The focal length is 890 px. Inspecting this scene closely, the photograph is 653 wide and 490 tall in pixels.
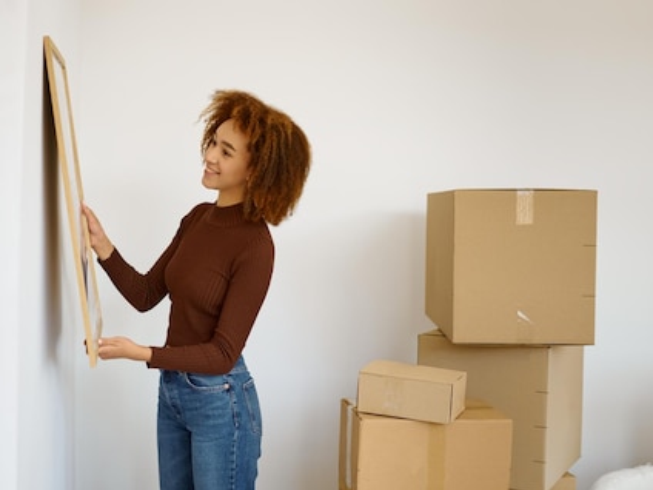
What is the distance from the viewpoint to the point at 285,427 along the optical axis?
281 centimetres

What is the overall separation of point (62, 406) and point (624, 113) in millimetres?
1958

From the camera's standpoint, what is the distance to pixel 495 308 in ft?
7.36

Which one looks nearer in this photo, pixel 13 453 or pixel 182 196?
pixel 13 453

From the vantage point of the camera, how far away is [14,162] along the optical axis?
1.57 metres

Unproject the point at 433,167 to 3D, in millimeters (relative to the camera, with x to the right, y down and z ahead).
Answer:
(337, -245, 2829)

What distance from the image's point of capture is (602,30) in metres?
2.89

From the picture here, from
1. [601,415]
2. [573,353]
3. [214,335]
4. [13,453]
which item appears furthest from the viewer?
[601,415]

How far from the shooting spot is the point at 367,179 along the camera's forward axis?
280 centimetres

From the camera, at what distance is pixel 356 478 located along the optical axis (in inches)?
84.5

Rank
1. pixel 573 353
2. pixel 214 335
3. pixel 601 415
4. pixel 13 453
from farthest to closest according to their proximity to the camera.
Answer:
pixel 601 415 > pixel 573 353 > pixel 214 335 > pixel 13 453

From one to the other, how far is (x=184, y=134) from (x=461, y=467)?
1268 mm

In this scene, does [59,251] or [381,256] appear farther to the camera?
[381,256]

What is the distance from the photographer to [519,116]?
288 cm

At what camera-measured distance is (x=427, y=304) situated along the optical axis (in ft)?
8.67

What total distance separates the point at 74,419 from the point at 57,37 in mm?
1180

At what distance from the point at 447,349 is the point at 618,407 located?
0.86 meters

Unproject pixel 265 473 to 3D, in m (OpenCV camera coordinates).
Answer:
(-0.19, 0.73, 2.81)

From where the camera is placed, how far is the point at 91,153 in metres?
2.64

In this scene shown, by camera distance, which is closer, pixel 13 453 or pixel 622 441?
pixel 13 453

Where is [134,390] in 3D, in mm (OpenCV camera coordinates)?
(-591, 449, 2706)

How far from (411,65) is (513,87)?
1.11ft

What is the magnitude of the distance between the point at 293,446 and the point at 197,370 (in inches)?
39.9
